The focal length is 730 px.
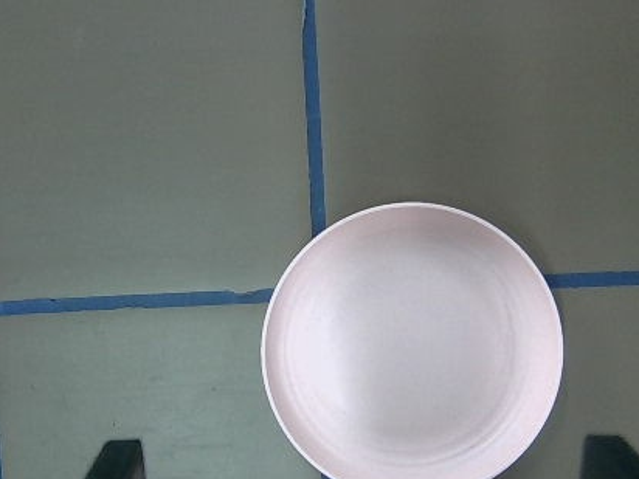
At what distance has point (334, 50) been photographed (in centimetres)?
50.3

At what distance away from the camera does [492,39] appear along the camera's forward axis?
0.500 metres

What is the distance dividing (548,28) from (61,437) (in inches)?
17.40

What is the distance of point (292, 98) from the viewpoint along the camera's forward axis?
504 millimetres

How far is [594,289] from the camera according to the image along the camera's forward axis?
1.640 feet

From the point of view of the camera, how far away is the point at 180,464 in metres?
0.508

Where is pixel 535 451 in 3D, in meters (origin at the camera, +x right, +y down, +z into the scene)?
(0.151, 0.149, 0.502)

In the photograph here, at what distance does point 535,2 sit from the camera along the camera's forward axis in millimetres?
499

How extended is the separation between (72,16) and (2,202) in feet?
0.453

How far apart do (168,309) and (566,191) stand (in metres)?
0.287

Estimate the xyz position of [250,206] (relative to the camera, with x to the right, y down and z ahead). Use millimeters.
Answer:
(-48, -22, 506)

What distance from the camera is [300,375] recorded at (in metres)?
0.494

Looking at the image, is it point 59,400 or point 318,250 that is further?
point 59,400

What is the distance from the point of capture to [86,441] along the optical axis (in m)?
0.510

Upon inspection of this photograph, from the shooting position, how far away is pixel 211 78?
0.506 metres

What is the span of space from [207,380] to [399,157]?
0.675 feet

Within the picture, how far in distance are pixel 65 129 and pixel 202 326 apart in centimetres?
16.7

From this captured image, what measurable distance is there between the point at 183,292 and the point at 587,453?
396 millimetres

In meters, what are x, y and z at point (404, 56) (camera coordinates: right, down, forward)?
(0.057, -0.124, 0.502)
